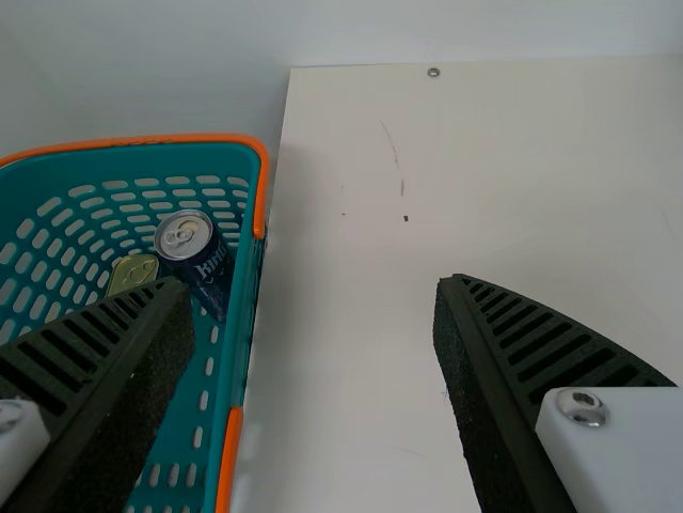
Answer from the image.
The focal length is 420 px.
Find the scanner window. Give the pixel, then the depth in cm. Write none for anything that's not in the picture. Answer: none
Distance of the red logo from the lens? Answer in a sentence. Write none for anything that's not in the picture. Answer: none
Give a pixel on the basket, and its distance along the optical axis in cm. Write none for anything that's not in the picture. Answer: 243,322, 29.3 centimetres
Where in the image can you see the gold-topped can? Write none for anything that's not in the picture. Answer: 133,273
